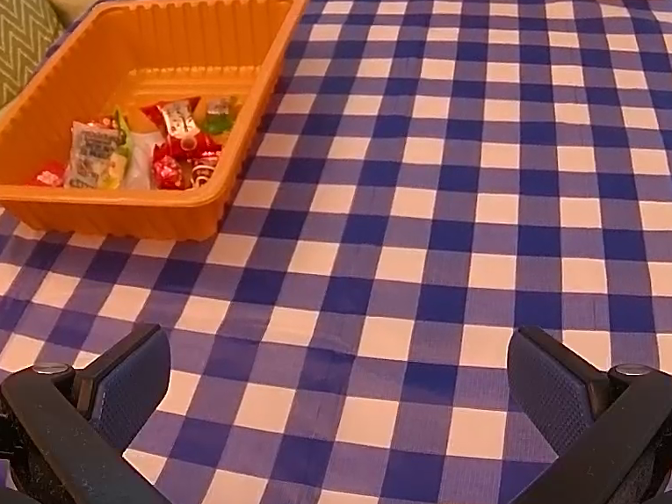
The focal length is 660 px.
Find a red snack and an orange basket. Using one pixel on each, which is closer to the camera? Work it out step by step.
Red snack: pixel (187, 143), depth ≈ 49.2 cm
Orange basket: pixel (143, 52), depth ≈ 61.0 cm
Comparison: 49.2 < 61.0
Closer: red snack
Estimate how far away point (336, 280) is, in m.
0.400
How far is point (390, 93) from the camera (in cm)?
54.2
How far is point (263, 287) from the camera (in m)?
0.402
